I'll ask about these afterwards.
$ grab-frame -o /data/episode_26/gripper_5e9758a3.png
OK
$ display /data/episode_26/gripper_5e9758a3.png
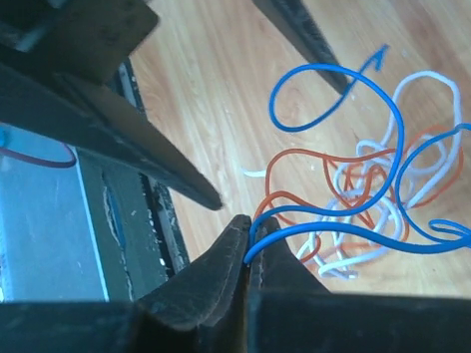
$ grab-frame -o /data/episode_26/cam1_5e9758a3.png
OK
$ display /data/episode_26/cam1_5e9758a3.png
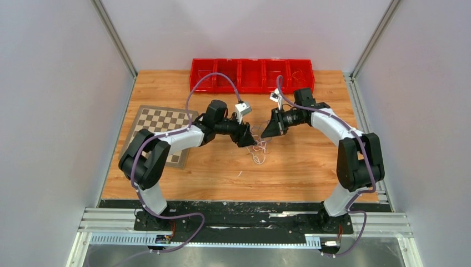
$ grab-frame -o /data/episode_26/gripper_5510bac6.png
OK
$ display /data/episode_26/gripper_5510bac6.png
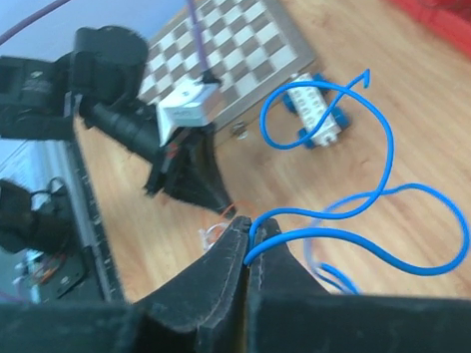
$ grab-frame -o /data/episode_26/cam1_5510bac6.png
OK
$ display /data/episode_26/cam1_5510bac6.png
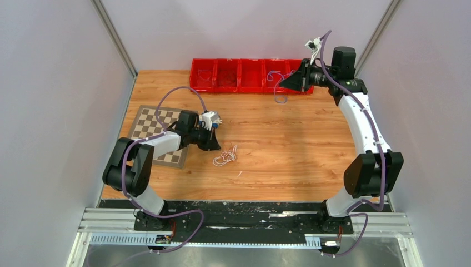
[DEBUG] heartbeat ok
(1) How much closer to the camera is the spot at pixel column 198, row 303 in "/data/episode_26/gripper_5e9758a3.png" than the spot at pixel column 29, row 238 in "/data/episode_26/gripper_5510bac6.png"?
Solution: 0.582m
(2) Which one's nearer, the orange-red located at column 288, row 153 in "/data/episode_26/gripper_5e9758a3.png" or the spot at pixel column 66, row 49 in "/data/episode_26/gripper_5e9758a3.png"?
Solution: the spot at pixel column 66, row 49 in "/data/episode_26/gripper_5e9758a3.png"
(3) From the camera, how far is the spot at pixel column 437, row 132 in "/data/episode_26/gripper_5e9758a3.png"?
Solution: about 0.224m
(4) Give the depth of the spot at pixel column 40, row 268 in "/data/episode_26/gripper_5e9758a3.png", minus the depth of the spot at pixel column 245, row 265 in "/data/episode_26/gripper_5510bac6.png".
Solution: 0.559m
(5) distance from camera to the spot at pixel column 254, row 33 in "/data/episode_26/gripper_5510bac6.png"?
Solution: about 0.640m
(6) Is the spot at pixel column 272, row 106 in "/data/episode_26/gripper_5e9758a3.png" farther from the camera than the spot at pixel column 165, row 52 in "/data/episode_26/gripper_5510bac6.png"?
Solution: no
